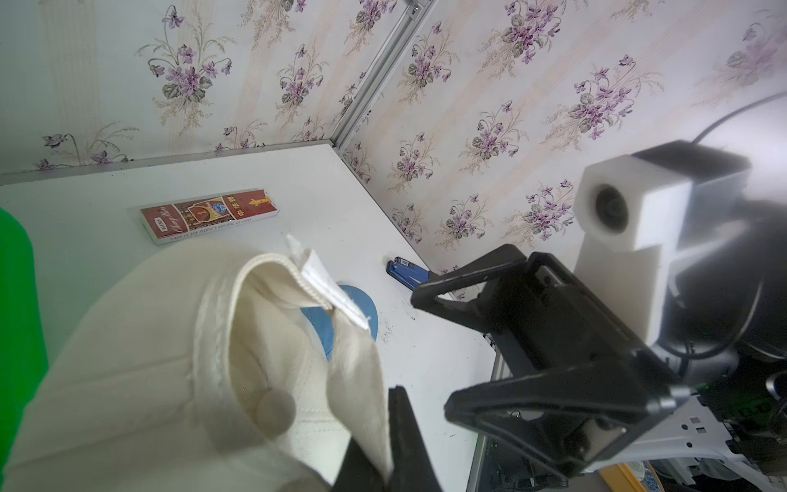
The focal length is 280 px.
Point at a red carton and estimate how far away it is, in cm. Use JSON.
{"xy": [178, 221], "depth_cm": 38.9}
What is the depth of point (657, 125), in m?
0.547
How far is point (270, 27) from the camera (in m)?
0.443
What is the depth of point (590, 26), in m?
0.539
